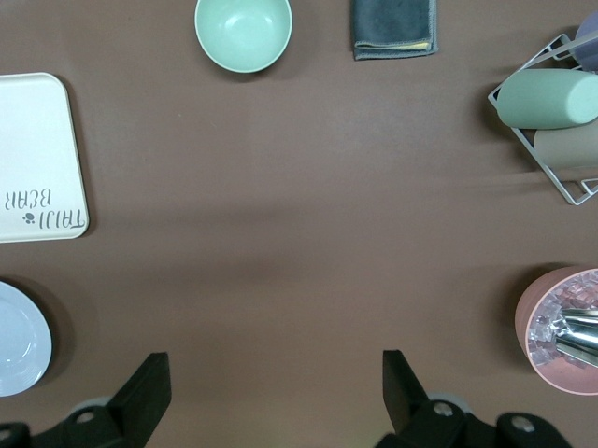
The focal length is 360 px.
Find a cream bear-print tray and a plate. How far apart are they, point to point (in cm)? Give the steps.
Cream bear-print tray: pixel (42, 195), depth ≈ 60.1 cm
Plate: pixel (25, 347), depth ≈ 63.5 cm
Difference across the image ≈ 27.3 cm
Depth difference = 63.5 - 60.1 = 3.4 cm
Straight-line distance = sqrt(difference across the image^2 + depth difference^2) = sqrt(27.3^2 + 3.4^2) = 27.5 cm
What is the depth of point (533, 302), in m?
0.530
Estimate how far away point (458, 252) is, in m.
0.594
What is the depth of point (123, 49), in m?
0.559
